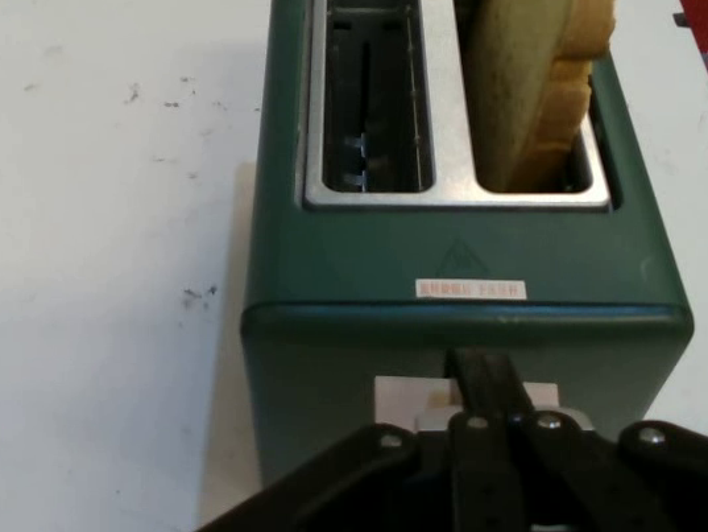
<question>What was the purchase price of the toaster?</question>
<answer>The purchase price of the toaster cannot be determined from the photo.</answer>
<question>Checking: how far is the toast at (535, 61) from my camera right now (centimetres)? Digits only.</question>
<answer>26.5</answer>
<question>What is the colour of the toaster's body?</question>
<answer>The toaster's body is dark green.</answer>
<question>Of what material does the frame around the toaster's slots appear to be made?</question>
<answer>Brushed metal, apparently</answer>
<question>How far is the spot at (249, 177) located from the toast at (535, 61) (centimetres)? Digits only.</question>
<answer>25.1</answer>
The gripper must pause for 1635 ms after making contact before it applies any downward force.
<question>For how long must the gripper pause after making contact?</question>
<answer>1635 ms</answer>
